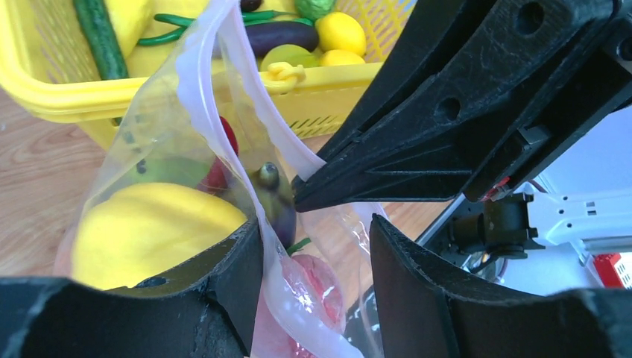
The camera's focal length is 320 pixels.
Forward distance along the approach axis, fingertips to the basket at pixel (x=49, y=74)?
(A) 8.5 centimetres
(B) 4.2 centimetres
(A)
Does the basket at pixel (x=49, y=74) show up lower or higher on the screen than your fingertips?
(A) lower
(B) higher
(B)
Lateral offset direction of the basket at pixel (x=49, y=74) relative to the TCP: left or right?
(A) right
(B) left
(B)
